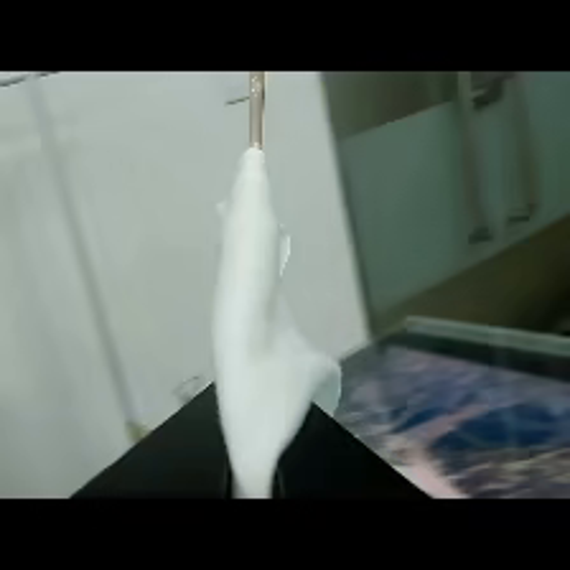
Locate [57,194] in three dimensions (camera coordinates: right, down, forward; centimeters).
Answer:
(-33.6, -21.5, 103.3)

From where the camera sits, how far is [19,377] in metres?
1.091

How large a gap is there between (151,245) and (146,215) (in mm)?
60

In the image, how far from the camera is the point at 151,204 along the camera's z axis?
43.85 inches

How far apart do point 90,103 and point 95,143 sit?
69 millimetres

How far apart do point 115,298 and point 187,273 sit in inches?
5.99

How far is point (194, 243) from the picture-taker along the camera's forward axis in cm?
117.4

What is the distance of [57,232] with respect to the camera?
1.049 metres

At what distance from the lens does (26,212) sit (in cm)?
101.9

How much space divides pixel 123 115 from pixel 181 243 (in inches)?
10.18

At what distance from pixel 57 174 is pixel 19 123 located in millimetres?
99

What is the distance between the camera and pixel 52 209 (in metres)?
1.036

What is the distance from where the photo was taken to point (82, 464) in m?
1.188

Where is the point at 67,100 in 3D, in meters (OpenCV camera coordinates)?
(-0.310, -0.372, 1.009)

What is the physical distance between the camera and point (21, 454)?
3.696 ft

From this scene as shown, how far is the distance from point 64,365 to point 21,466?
21.6 centimetres

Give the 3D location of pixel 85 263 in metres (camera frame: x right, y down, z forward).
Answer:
(-0.300, -0.098, 1.085)

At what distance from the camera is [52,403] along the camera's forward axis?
1.131 m
